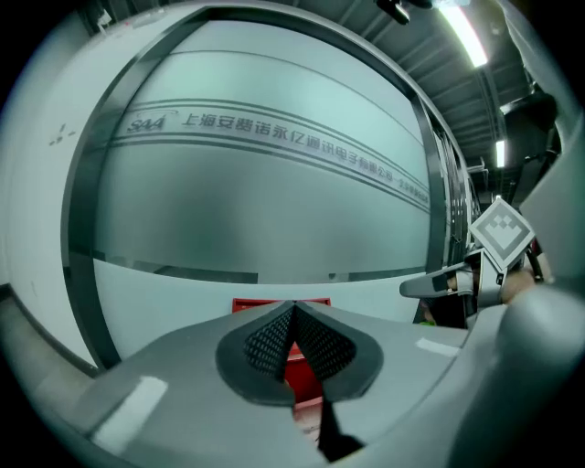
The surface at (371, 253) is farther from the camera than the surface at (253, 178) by 6.8 inches.
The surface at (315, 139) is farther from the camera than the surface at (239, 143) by 3.4 inches.
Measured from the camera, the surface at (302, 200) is 18.6 inches away.
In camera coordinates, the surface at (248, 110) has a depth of 15.6 inches.
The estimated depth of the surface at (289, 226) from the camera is 18.2 inches.
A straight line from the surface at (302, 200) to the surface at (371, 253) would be 16.3 inches long.
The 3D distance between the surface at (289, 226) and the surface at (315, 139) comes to 14.5 inches.
